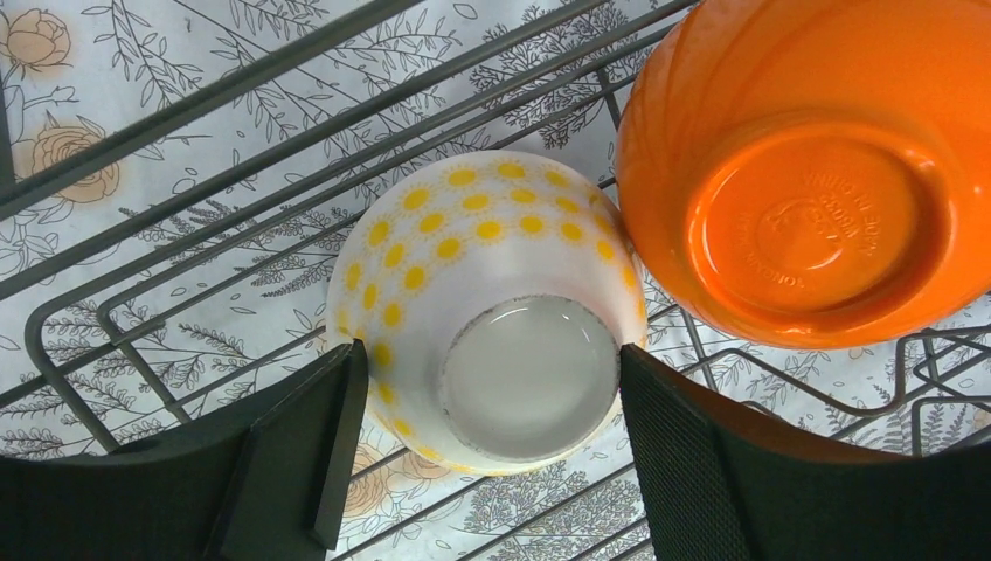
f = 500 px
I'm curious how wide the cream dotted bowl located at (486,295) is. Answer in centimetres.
Looks like 8.5 cm.

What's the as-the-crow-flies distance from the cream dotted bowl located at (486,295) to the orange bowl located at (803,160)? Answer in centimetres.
The distance is about 7.7 cm.

